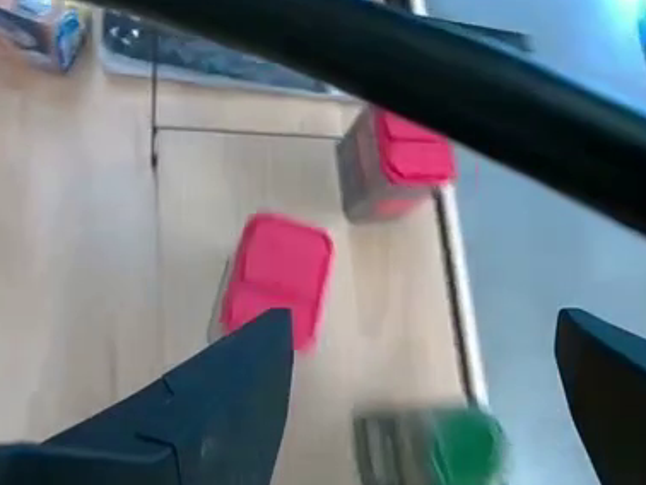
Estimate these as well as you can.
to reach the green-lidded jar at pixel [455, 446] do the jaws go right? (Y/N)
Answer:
Y
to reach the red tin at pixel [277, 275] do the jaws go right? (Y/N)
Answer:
N
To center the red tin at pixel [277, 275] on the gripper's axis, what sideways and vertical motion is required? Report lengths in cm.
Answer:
left by 5.9, down by 5.7
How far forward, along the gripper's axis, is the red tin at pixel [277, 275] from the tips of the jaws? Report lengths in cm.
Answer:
15.0
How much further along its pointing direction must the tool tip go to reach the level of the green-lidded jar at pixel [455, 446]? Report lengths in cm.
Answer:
11.0
